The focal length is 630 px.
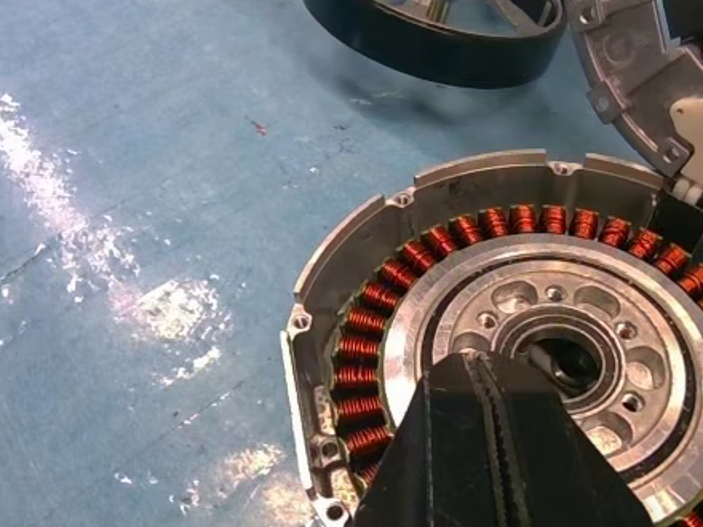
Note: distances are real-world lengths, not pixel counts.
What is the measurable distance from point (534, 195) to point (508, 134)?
6.3 cm

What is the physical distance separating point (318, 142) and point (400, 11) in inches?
1.75

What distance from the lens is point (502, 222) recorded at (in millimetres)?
135

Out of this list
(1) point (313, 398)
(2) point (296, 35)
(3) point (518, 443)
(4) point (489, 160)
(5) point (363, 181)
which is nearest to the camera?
(3) point (518, 443)

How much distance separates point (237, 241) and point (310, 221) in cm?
2.1

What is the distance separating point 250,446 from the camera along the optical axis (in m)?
0.136

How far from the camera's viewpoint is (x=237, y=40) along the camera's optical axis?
0.232 meters

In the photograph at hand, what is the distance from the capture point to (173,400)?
5.66 inches

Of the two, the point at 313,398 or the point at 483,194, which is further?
the point at 483,194

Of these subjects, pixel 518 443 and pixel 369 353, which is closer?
pixel 518 443

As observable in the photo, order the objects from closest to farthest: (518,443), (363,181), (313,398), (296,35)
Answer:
1. (518,443)
2. (313,398)
3. (363,181)
4. (296,35)

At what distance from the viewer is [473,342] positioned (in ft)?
0.390

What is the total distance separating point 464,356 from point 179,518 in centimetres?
7.1

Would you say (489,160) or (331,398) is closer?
(331,398)

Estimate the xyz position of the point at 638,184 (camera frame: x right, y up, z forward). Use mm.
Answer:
(61, 17, 132)

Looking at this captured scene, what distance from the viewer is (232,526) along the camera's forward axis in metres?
0.125

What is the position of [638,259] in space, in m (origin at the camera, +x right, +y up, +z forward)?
(0.058, 0.001, 0.124)

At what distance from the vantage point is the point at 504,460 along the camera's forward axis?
0.067 metres

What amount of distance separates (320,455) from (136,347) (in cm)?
6.8

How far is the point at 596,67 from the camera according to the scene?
0.430ft

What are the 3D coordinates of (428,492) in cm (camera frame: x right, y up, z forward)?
(0.8, -2.4, 6.3)

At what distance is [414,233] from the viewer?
5.44 inches

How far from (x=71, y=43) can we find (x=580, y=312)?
204 millimetres
